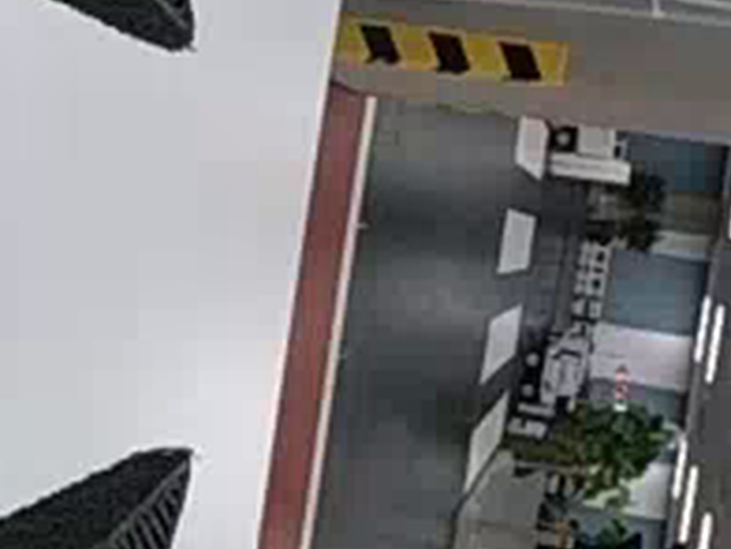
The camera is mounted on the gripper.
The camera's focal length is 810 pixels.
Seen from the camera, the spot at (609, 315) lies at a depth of 13.31 m.
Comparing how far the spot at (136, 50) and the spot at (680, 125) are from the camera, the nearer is the spot at (136, 50).
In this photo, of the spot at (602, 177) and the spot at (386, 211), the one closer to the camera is the spot at (386, 211).
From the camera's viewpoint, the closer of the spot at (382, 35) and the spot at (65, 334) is the spot at (65, 334).
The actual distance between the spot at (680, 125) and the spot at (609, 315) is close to 11.49 m.
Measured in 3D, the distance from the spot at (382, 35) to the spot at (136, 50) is 1.81 m.
